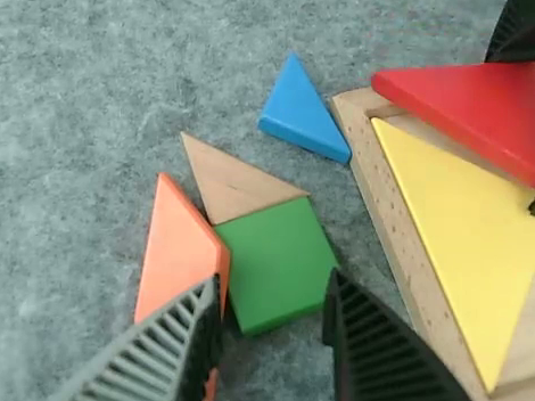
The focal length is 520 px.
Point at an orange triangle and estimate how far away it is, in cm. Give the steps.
Pixel: (179, 245)
Edge pixels: (146, 247), (228, 261)
Size in the image = √((228 − 146)² + (261 − 247)²) = 83 px
Physical size ≈ 2.6 cm
Distance = focal length × physical size ÷ size in the image = 520 × 2.6 ÷ 83 = 16.3 cm
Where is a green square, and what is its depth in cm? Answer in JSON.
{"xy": [274, 264], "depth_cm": 15.3}
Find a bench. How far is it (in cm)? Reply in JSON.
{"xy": [31, 58], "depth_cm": 18.7}
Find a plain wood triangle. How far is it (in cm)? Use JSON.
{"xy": [236, 178], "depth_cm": 16.6}
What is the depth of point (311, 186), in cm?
17.6
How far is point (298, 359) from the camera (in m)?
0.153
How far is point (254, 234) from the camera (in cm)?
15.6
